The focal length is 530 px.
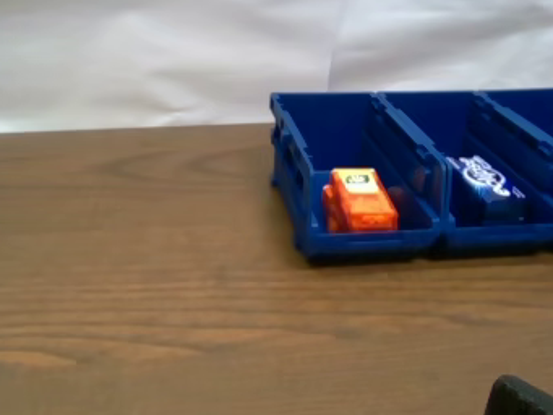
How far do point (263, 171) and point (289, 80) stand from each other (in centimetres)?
13.7

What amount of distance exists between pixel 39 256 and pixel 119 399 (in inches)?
6.05

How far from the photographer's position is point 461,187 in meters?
0.43

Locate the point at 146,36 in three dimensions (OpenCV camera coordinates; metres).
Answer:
(-0.137, -0.180, 0.544)

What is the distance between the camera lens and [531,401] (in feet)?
0.28

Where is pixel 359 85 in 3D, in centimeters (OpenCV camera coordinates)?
(9.5, -14.3, 62.8)

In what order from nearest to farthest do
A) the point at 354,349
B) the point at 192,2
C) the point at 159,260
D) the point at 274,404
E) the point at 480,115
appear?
the point at 274,404 < the point at 354,349 < the point at 159,260 < the point at 480,115 < the point at 192,2

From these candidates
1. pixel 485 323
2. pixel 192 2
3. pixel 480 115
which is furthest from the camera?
pixel 192 2

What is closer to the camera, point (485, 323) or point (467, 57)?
point (485, 323)

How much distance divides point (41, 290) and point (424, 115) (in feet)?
1.23

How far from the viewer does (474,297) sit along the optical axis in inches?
15.18

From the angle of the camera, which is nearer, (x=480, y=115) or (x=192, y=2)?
(x=480, y=115)

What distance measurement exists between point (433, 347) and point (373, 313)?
0.04m

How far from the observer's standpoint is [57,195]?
461mm

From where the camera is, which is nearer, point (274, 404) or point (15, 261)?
point (274, 404)

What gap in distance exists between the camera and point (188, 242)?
41.7 centimetres

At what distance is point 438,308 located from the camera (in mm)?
372

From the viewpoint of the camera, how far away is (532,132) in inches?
17.31

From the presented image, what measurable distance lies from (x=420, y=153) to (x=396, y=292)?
10.4 centimetres

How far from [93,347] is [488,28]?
1.813 feet

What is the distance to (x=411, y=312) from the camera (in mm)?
367

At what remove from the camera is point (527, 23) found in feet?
2.08

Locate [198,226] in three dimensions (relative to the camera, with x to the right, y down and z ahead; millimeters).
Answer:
(-66, 16, 436)
